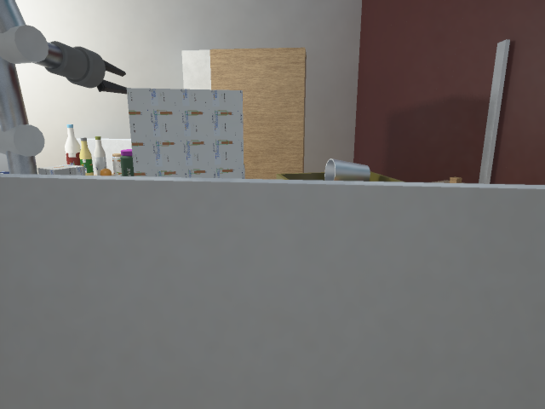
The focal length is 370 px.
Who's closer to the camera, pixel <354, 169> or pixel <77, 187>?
pixel <77, 187>

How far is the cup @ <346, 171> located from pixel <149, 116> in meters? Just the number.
0.548

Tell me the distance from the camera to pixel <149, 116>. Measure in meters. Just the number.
0.678

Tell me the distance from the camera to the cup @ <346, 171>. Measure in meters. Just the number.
1.008

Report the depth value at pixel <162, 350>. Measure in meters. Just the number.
0.387

